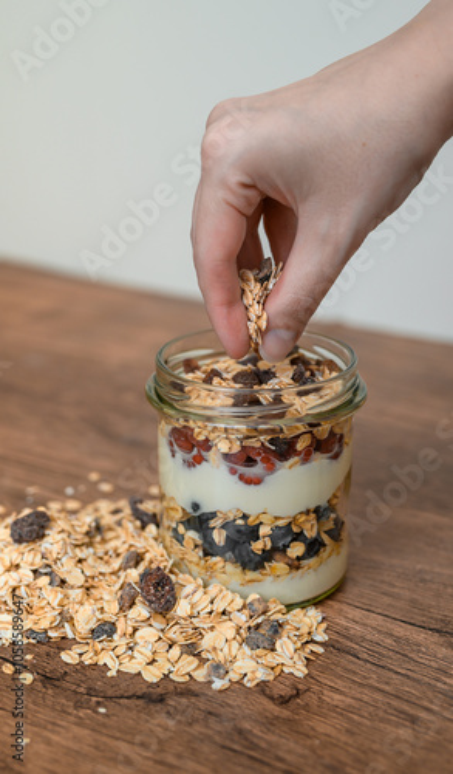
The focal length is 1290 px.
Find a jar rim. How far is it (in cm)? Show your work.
Pixel: (263, 390)
Edges: (150, 376), (359, 376)
Apparent span = 359 - 150 = 209 px
True span: about 7.9 cm
Depth = focal length * true span / apparent span = 1290 * 7.9 / 209 = 48.8 cm
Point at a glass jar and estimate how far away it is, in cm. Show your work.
Pixel: (255, 471)
Edges: (212, 332), (286, 604)
Apparent span = sqrt((286 - 212)^2 + (604 - 332)^2) = 282 px
True span: about 10.4 cm
Depth = focal length * true span / apparent span = 1290 * 10.4 / 282 = 47.6 cm
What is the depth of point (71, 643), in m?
0.475
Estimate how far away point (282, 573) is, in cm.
48.0
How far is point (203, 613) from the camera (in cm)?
47.9
